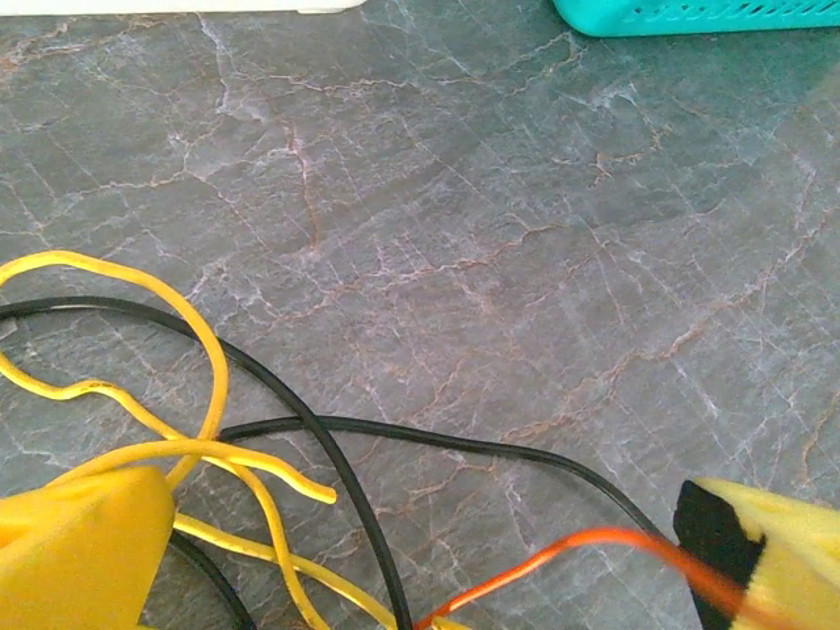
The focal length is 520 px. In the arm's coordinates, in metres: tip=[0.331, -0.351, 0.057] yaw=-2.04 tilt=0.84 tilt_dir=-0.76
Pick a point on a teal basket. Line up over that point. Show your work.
Teal basket: pixel (599, 22)
Where the gripper would land: (374, 506)
Error right in the image ≈ 0.081 m
Error up in the image ≈ 0.170 m
Image right, in the arm's axes = (cos(yaw), sin(yaw)) = (cos(-2.04), sin(-2.04)) = (-0.452, -0.892)
Image up, in the arm's axes = (-sin(yaw), cos(yaw)) = (0.892, -0.452)
Move = error right × image right + error up × image up = 0.081 × (-0.452, -0.892) + 0.170 × (0.892, -0.452) = (0.115, -0.149) m
Target = tip + move = (0.331, -0.351) + (0.115, -0.149) = (0.446, -0.500) m
Length of the move = √(0.115² + (-0.149)²) = 0.188 m
Lined up before moving (within 0.02 m)? 0.188 ≥ 0.02, so no
